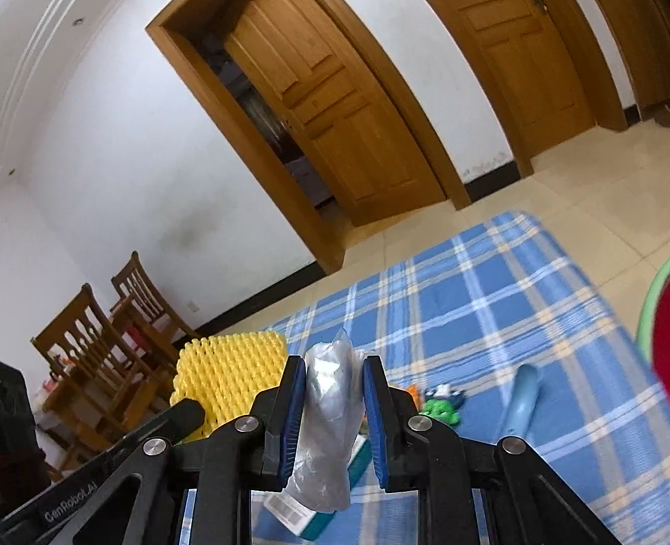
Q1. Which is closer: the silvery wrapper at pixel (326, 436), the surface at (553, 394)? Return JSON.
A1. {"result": "silvery wrapper at pixel (326, 436)"}

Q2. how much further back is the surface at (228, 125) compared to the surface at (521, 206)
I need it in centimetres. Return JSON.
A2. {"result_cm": 22}

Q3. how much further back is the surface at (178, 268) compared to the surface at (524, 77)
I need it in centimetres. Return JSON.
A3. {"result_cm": 70}

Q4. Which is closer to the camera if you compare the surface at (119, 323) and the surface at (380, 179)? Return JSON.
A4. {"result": "surface at (119, 323)"}

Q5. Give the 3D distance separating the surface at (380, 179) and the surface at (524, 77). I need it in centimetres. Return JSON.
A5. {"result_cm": 122}

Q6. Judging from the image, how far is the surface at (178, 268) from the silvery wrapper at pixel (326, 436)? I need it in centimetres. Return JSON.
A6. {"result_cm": 226}

